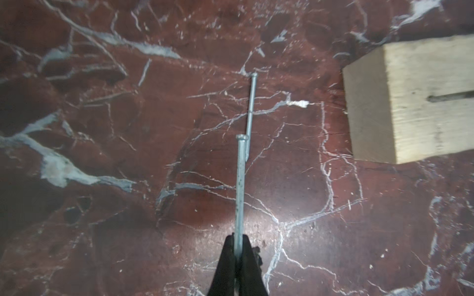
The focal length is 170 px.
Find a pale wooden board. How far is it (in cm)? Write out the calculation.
Pixel: (428, 67)
Edges: (407, 42), (420, 159)
Size in the image = sqrt((420 - 407)^2 + (159 - 42)^2) = 118 px
Actual size ≈ 7.8 cm
Distance = focal length * actual size / size in the image = 170 * 7.8 / 118 = 11.2 cm
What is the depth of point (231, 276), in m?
0.07
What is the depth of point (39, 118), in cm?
12.5
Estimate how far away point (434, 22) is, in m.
0.17
